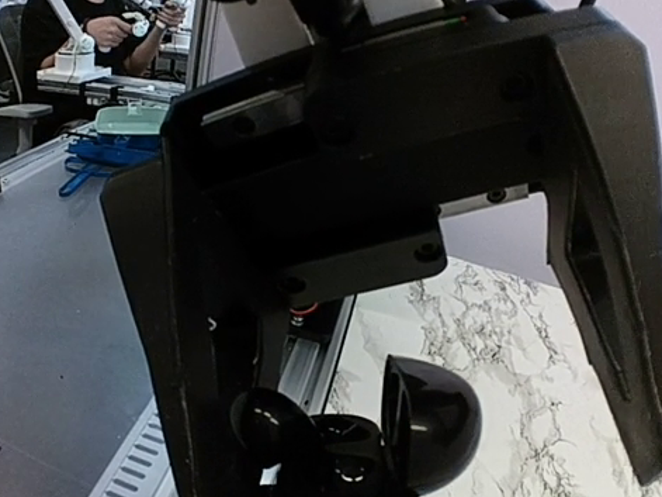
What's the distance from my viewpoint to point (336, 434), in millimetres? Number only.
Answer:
94
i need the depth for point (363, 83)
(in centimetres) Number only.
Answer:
9.3
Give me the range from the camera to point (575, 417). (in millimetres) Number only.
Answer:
412
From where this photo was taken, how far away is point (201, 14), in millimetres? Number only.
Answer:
608
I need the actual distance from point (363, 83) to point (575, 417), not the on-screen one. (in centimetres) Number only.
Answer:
44.0
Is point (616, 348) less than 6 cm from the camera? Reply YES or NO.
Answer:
NO
